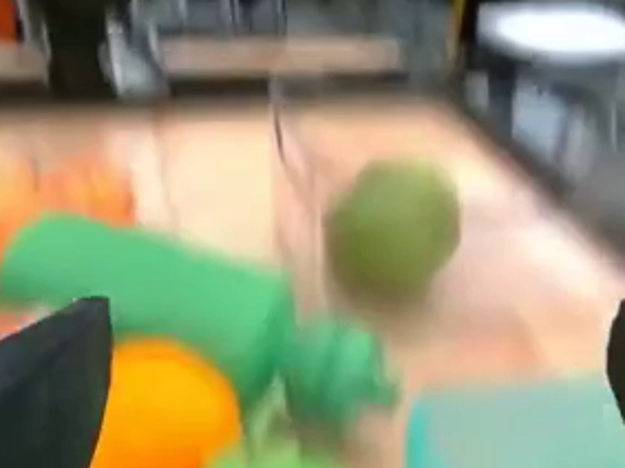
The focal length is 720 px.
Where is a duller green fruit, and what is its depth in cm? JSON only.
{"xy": [396, 219], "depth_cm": 38.1}
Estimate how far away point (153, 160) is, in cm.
57.1
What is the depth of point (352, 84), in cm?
72.4
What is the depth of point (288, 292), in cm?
32.2
